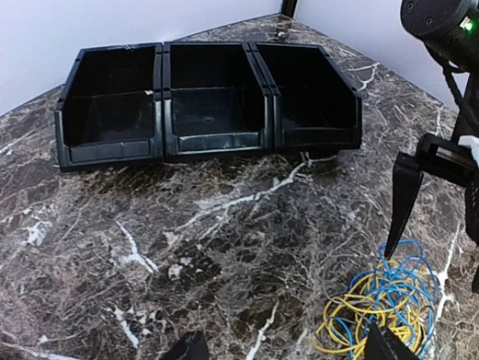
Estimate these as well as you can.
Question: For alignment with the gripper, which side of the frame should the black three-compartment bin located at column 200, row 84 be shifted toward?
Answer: right

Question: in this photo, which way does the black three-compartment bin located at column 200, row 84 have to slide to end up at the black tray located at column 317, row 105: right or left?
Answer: right

